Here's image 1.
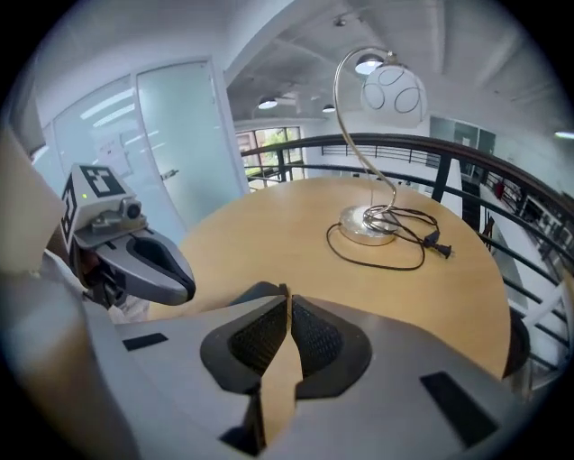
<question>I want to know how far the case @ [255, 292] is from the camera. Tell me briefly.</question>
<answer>The case @ [255, 292] sits 17.8cm from the camera.</answer>
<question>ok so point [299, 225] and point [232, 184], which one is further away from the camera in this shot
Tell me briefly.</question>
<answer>Between point [299, 225] and point [232, 184], the greater distance from the camera belongs to point [232, 184].</answer>
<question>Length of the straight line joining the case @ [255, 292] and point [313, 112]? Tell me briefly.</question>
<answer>As the crow flies, the case @ [255, 292] to point [313, 112] is 610.5cm.</answer>
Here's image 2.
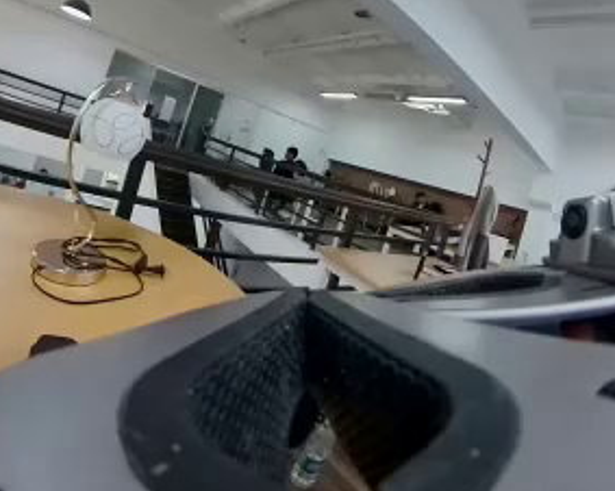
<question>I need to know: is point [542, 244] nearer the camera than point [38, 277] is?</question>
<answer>No.</answer>
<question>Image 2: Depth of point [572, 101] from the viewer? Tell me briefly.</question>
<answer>The range from the camera to point [572, 101] is 393.2cm.</answer>
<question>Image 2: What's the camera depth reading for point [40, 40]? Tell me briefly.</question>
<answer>Point [40, 40] lies at roughly 406.4cm from the camera.</answer>
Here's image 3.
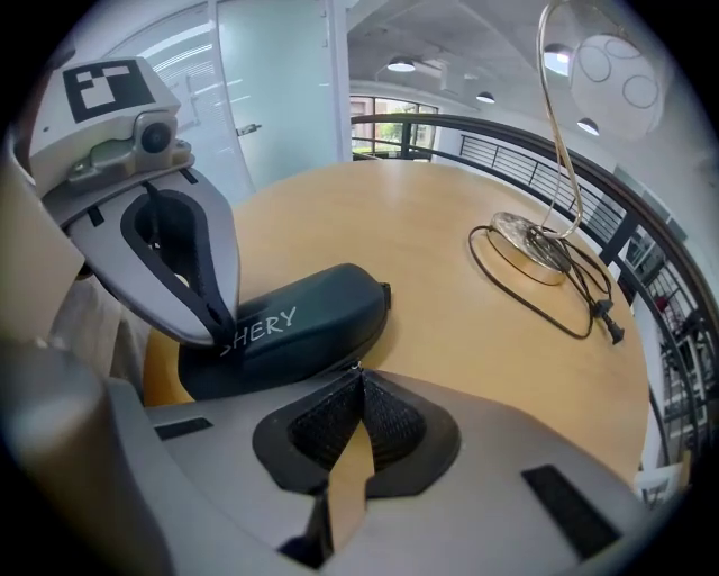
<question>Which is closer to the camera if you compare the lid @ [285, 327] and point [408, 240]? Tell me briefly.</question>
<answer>For the lid @ [285, 327] versus point [408, 240], closer to the camera is the lid @ [285, 327].</answer>
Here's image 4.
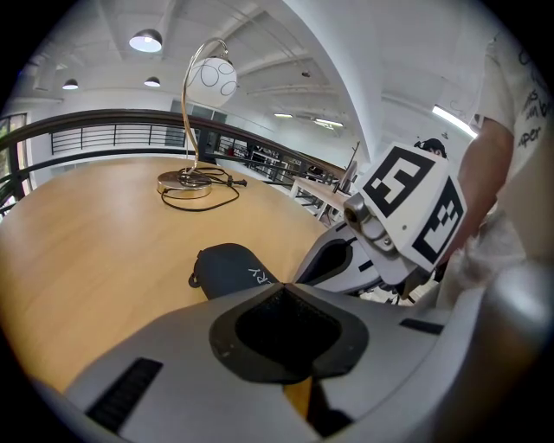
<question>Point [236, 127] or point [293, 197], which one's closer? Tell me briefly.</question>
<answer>Comparing point [293, 197] with point [236, 127], the nearer to the camera is point [236, 127].</answer>
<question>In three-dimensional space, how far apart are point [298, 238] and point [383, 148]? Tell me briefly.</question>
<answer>In the real scene, point [298, 238] and point [383, 148] are separated by 611.3cm, point to point.</answer>
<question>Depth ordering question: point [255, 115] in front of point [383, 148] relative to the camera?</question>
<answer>No.</answer>
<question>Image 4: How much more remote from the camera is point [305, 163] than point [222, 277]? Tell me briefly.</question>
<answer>Taking point [222, 277] as the reference, point [305, 163] is farther away by 154.8cm.</answer>
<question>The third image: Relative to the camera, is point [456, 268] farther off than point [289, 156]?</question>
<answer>No.</answer>
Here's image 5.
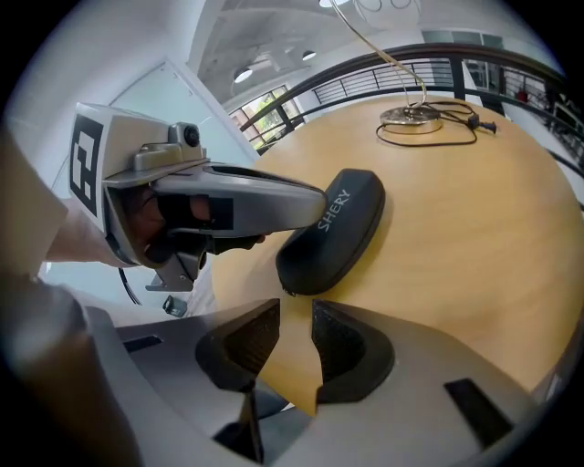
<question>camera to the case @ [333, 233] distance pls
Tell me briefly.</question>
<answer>The range from the camera to the case @ [333, 233] is 11.1cm.</answer>
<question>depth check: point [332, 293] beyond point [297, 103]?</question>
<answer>No.</answer>
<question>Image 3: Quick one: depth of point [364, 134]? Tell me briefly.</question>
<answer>Point [364, 134] has a depth from the camera of 343.4cm.</answer>
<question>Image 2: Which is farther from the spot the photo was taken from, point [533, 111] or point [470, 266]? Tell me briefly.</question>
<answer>When point [533, 111] and point [470, 266] are compared by camera distance, the farther is point [533, 111].</answer>
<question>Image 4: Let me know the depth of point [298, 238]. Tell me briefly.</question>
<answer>Relative to the camera, point [298, 238] sits at a depth of 30.9cm.</answer>
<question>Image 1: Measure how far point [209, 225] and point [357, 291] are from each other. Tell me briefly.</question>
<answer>The direct distance between point [209, 225] and point [357, 291] works out to 50.8cm.</answer>
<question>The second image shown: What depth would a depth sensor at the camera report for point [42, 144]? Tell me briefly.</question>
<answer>From the lens, point [42, 144] is about 459.9cm away.</answer>
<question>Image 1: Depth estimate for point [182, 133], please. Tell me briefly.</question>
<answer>Seen from the camera, point [182, 133] lies at a depth of 115.7cm.</answer>
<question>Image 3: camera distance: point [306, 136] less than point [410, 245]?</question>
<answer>No.</answer>
